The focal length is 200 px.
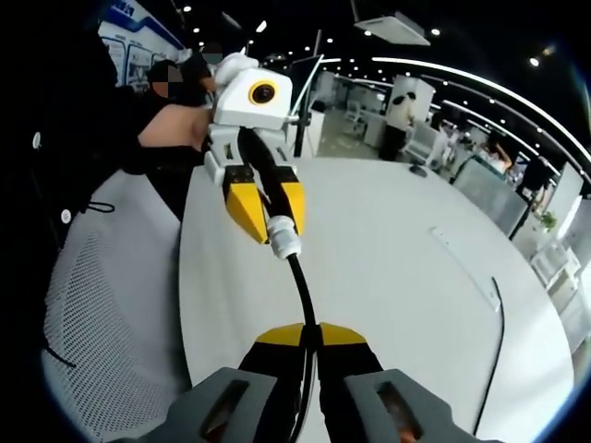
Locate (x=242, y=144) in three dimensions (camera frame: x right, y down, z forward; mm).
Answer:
(-65, -91, 188)

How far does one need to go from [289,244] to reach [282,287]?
6.65 inches

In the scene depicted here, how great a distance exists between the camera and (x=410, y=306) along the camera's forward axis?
0.901 ft

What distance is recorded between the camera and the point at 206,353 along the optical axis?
0.185 meters

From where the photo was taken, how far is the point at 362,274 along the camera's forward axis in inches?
12.51

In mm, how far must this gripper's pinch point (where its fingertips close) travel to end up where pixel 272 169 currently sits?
128

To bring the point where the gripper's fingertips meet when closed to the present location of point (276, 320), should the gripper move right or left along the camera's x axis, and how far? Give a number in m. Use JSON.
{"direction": "left", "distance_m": 0.040}

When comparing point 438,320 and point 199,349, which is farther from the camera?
point 438,320

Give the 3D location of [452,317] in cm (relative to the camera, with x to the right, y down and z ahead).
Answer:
(27.3, 16.2, 25.7)

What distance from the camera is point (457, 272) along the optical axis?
346mm

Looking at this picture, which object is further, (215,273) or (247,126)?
(215,273)

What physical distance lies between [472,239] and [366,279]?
47.5cm

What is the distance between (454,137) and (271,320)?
394.6 cm

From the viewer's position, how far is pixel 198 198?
41.2 centimetres

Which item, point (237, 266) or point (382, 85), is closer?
point (237, 266)

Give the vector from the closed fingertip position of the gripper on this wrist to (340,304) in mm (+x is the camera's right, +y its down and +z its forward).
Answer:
(50, 47, 145)

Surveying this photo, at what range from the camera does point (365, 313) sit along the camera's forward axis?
262 millimetres

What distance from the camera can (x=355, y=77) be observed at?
13.574 feet

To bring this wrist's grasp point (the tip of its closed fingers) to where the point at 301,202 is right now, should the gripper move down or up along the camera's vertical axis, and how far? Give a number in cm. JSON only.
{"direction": "up", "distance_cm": 8.5}

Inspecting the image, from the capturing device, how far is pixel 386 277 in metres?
0.318

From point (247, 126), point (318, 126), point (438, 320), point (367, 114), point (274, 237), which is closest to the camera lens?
point (274, 237)

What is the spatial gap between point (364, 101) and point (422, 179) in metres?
5.094

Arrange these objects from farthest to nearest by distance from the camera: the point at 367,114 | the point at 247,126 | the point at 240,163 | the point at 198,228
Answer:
the point at 367,114, the point at 198,228, the point at 247,126, the point at 240,163

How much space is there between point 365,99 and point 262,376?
594.5 centimetres

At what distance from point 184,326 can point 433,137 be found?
304.6 centimetres

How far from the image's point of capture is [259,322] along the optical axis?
0.232m

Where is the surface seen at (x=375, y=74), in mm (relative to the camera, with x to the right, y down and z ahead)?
(2054, -4480, 4017)
